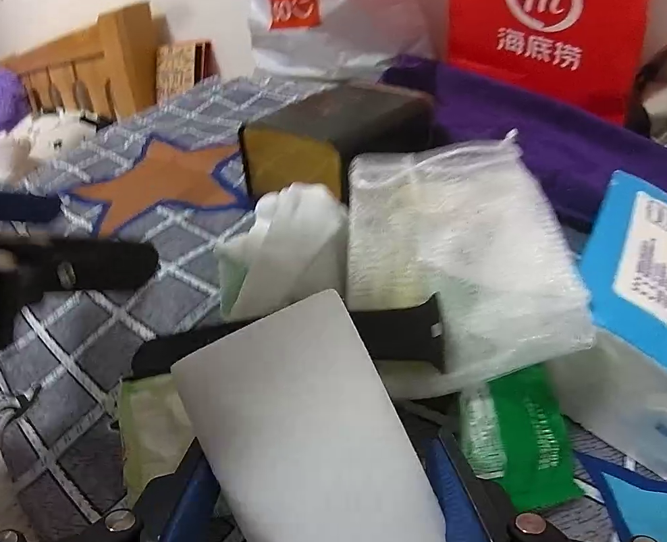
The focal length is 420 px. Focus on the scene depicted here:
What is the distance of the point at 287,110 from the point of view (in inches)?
10.07

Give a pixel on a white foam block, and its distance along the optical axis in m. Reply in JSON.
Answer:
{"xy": [318, 456], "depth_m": 0.093}

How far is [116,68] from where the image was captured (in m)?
0.82

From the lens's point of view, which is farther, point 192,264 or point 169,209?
point 169,209

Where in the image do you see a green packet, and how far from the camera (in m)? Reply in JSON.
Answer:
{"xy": [520, 443], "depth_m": 0.120}

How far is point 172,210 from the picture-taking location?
0.28 metres

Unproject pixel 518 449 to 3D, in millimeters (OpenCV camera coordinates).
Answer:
(62, 57, 118)

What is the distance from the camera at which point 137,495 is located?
11.3 cm

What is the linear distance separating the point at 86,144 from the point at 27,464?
365 mm

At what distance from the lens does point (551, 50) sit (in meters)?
0.37

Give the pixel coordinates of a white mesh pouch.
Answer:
(460, 254)

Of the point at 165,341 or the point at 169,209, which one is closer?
the point at 165,341

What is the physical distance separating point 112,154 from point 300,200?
0.30 metres

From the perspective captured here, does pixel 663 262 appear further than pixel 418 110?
No

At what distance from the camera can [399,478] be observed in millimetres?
93

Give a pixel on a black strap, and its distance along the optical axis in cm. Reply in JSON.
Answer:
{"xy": [412, 335], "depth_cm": 14.1}

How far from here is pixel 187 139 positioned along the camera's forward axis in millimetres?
378

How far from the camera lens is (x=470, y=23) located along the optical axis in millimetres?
411

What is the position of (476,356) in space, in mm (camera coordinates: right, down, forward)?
(48, 27, 131)

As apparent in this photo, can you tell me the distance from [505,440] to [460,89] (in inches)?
17.16

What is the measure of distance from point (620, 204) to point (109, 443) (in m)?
0.28
